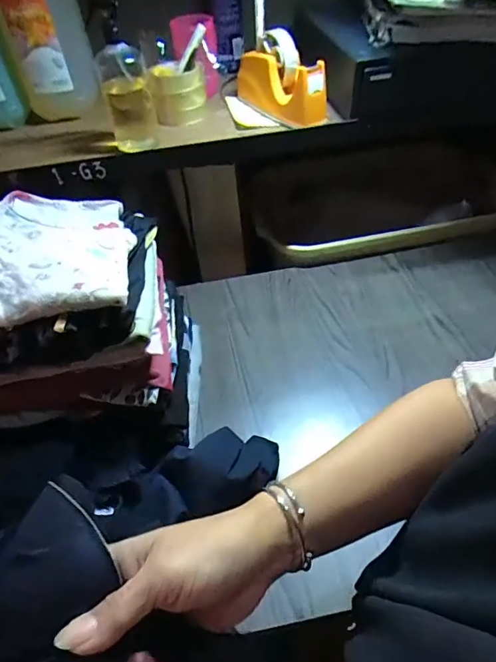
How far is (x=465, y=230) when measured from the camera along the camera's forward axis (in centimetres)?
90.4

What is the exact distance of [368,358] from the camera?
2.453ft

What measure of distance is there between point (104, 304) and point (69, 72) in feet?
1.815

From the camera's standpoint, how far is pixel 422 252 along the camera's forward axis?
36.29 inches

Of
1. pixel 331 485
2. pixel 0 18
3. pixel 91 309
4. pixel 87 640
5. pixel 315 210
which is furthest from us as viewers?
pixel 315 210

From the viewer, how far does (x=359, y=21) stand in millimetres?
773

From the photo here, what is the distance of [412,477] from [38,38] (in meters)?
0.829

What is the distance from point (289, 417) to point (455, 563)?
0.450m

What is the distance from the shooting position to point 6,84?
74.9 cm

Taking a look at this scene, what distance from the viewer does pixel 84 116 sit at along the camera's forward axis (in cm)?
82.7

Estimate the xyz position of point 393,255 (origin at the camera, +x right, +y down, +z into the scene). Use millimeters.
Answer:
(305, -158, 919)

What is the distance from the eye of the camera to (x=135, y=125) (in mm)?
717

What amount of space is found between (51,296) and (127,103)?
0.436m

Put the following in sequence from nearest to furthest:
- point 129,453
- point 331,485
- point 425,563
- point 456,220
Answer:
point 425,563 < point 331,485 < point 129,453 < point 456,220

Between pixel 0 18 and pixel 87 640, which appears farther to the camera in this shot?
pixel 0 18

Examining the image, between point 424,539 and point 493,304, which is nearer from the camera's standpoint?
point 424,539

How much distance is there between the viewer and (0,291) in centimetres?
41.8

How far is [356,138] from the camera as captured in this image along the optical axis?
30.59 inches

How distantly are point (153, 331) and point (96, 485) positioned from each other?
0.195 m

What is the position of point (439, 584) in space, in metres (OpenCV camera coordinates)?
(0.101, 0.133, 0.230)

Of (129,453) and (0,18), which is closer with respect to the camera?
(129,453)

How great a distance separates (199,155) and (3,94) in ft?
1.177

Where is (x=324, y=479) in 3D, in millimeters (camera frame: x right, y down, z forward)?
(51, 99, 293)
